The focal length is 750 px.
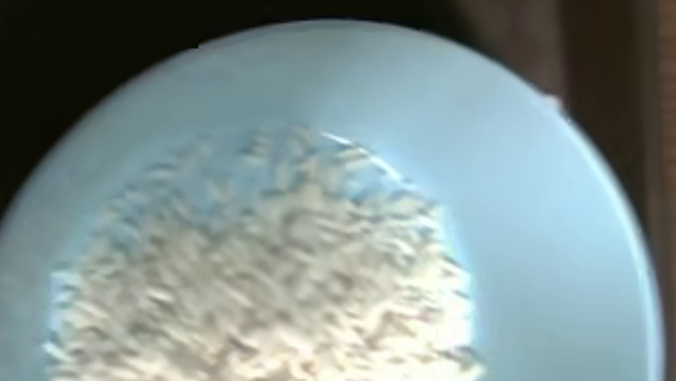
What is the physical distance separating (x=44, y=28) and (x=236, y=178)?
2.02 inches

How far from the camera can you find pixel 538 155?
14.0 centimetres

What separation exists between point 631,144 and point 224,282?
0.347 feet

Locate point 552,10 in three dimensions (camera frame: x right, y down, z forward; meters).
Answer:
(0.050, -0.043, 0.189)

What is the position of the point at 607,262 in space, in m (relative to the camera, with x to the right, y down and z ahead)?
(0.047, 0.013, 0.145)

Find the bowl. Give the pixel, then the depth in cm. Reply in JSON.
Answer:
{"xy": [568, 285], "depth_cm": 15.2}

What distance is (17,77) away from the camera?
14.7 centimetres

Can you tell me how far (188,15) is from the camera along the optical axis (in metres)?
0.16

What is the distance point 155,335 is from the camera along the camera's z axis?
15.3cm

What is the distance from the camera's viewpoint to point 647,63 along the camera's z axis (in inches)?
7.90

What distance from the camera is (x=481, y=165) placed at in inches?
5.95

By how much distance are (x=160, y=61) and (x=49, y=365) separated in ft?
0.22

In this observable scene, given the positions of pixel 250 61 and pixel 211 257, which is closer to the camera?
pixel 250 61

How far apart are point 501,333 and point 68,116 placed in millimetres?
103

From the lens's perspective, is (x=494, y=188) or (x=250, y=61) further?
(x=494, y=188)

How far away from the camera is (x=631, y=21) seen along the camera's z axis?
0.20 m

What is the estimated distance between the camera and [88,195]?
14.8cm
